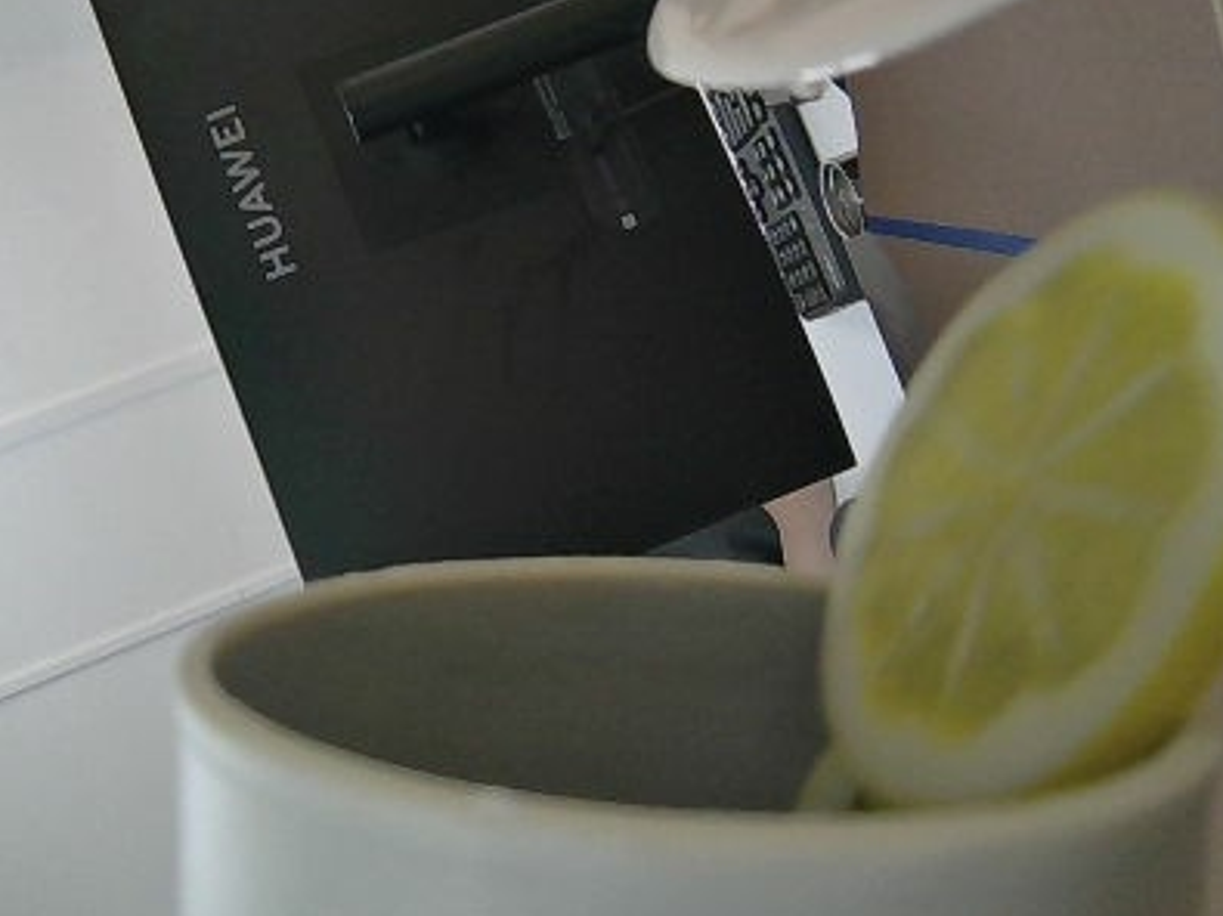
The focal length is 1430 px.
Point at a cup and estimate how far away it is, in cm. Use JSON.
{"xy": [500, 861], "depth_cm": 8.6}
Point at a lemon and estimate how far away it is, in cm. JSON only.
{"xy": [1069, 521], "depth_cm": 12.5}
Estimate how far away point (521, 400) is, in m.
0.80
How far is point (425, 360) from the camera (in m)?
0.80
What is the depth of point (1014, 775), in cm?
11.6
